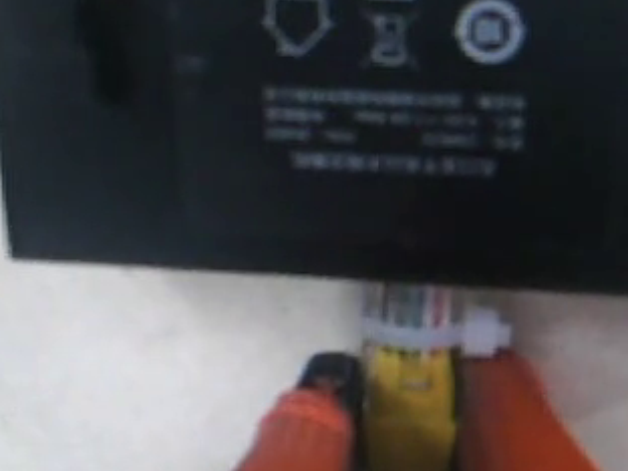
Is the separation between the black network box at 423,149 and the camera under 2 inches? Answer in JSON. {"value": false}
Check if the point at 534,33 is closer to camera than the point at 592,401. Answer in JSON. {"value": true}
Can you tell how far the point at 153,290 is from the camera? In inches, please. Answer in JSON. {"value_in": 5}
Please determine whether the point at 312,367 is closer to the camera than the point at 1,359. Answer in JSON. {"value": true}
